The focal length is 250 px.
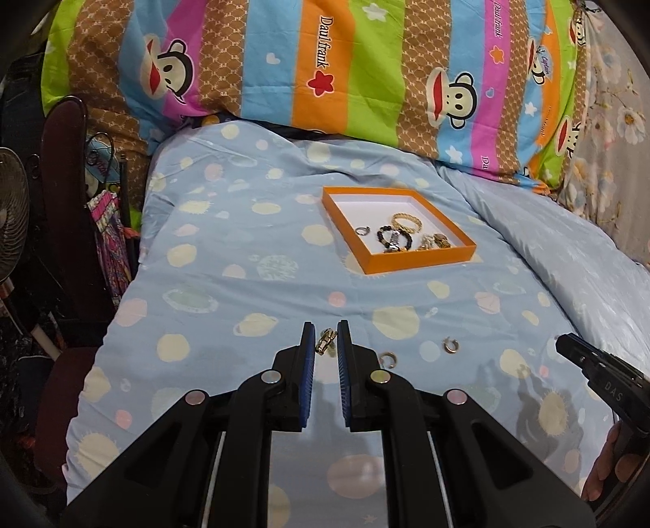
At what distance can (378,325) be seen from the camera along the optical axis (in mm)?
253

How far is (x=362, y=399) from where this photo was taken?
0.221 feet

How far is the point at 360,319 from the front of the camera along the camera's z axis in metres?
0.258

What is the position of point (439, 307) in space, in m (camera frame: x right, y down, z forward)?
(0.139, 0.053, 0.279)

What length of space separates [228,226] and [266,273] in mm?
124

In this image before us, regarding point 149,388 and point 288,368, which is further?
point 149,388

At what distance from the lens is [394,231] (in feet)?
1.308

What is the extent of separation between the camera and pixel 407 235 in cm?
39.2

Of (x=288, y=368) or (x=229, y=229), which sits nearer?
(x=288, y=368)

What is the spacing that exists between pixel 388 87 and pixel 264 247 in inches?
20.28

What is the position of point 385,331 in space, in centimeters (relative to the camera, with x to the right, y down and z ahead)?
(6.3, 7.0, 24.8)

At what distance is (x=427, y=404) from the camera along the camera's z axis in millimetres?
65

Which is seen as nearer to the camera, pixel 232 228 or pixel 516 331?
pixel 516 331

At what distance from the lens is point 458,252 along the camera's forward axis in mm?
344

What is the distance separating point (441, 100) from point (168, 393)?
82.9 cm

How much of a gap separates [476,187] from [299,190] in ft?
1.643

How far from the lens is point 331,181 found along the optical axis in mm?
497
